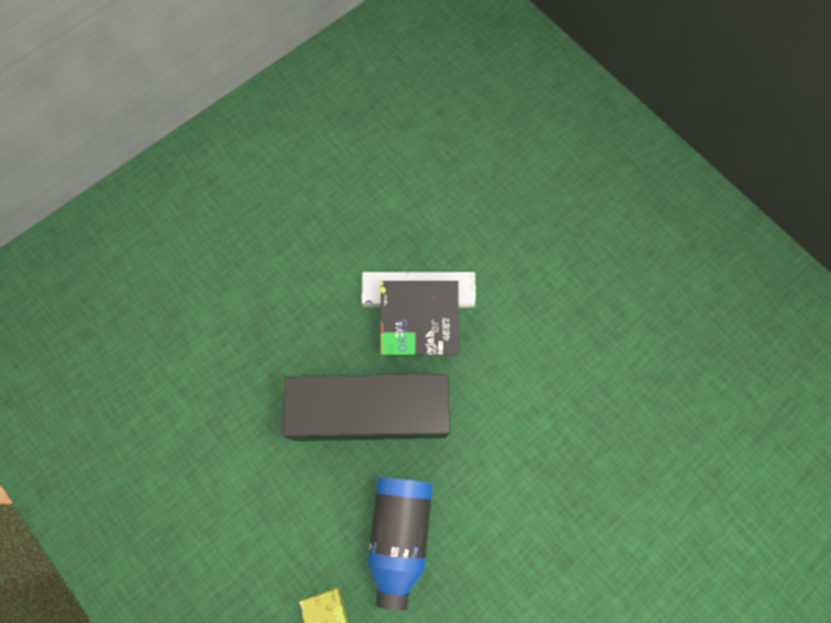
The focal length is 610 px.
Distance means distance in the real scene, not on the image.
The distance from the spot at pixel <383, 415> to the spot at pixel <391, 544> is 11.8 cm.
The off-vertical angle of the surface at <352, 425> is 90°.
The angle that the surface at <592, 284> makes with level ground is 0°.
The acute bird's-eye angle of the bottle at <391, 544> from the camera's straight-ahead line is 3°.
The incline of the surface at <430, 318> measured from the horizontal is 16°.
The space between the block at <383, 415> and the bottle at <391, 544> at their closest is 3.9 cm.
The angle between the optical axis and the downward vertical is 16°.
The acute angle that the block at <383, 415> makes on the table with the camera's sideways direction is 1°.
